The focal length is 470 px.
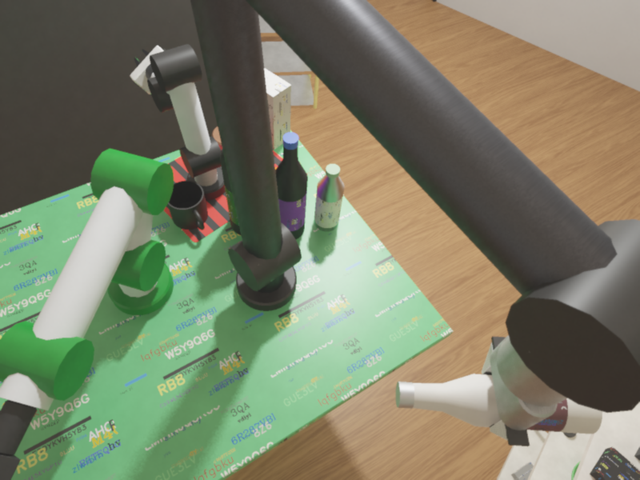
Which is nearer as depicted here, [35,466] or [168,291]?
[35,466]

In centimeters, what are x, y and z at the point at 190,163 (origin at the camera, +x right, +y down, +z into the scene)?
(-29.4, -17.4, 107.4)

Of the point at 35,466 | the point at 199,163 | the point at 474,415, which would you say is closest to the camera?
the point at 474,415

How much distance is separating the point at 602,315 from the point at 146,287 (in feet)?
2.67

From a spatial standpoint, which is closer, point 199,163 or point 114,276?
point 114,276

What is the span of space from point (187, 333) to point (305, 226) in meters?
0.38

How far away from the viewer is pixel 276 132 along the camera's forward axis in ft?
4.10

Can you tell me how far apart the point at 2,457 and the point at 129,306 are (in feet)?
1.14

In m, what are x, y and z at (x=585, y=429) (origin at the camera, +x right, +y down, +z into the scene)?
(0.308, 0.220, 0.548)

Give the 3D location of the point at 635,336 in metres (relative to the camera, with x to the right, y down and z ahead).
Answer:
(0.202, 0.062, 0.302)

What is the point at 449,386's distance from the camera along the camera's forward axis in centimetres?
56.3

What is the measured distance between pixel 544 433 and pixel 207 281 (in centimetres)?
128.7

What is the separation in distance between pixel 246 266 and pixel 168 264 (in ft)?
0.89

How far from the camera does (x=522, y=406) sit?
1.500ft

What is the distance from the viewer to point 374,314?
40.97 inches

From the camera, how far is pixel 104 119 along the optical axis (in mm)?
1453

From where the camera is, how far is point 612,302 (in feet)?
1.02

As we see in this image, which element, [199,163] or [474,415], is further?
[199,163]

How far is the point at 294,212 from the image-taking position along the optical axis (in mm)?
1043

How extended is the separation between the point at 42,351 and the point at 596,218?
2251 mm

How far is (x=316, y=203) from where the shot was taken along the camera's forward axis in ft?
3.60

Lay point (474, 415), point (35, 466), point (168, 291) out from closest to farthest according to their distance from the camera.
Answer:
1. point (474, 415)
2. point (35, 466)
3. point (168, 291)

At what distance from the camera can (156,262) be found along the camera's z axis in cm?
94.0
